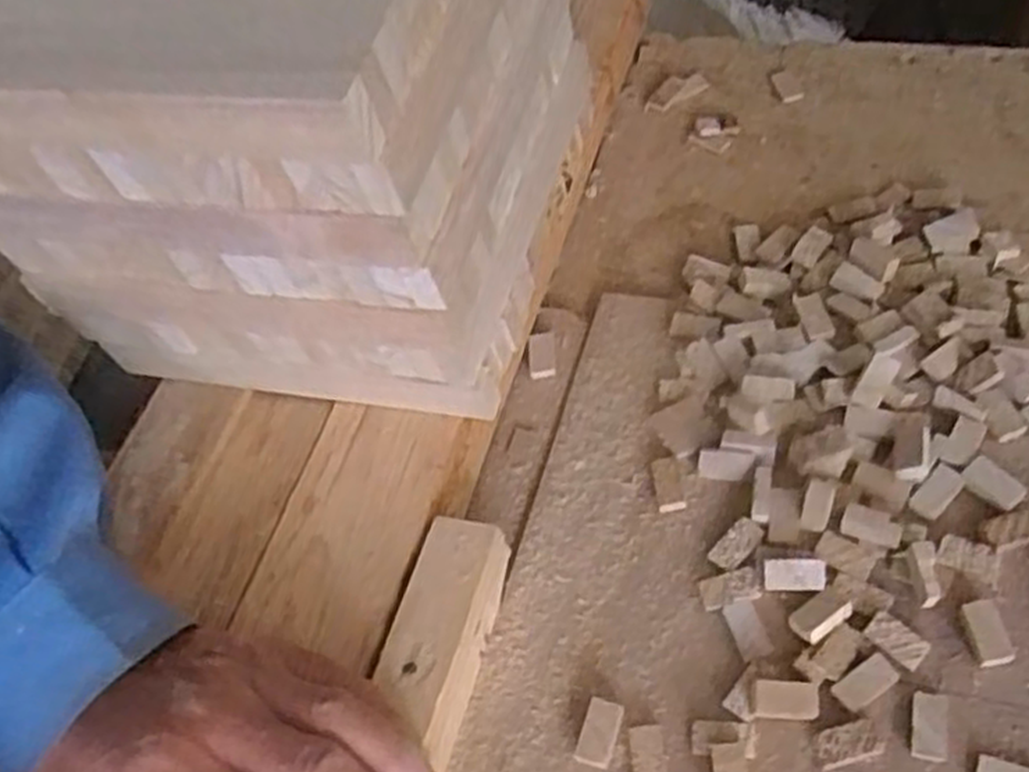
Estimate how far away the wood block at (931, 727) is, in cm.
37.1
